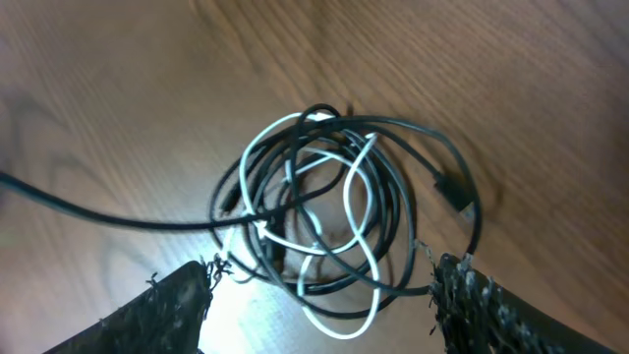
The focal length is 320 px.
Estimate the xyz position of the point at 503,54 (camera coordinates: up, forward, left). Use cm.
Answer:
(9.5, 24.9, -15.1)

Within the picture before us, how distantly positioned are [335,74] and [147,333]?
24.8 centimetres

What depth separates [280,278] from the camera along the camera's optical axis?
0.257 metres

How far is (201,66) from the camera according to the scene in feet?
1.005

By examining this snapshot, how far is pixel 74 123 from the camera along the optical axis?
13.12 inches

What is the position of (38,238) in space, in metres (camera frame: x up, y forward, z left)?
(-0.065, 0.327, 0.283)

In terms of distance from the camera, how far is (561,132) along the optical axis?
23.4 cm

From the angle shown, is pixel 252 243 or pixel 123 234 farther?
pixel 123 234

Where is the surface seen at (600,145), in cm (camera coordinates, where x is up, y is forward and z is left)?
(2.2, 22.7, -20.8)

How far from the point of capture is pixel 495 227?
0.773 ft

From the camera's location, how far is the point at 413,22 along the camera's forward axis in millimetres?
267

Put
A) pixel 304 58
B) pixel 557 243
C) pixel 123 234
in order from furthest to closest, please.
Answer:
pixel 123 234 → pixel 304 58 → pixel 557 243

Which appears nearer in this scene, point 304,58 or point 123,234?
point 304,58

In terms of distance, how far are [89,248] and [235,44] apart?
0.245m

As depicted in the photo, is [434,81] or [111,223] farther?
[111,223]

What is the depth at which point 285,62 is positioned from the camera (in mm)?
288

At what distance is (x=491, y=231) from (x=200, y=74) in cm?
28.6

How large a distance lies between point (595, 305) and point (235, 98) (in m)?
0.319

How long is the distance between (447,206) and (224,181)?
0.619ft

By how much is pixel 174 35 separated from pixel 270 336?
297mm

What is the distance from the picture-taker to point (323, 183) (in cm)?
26.8

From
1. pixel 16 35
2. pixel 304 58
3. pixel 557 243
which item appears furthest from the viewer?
pixel 16 35

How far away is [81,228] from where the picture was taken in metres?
0.317
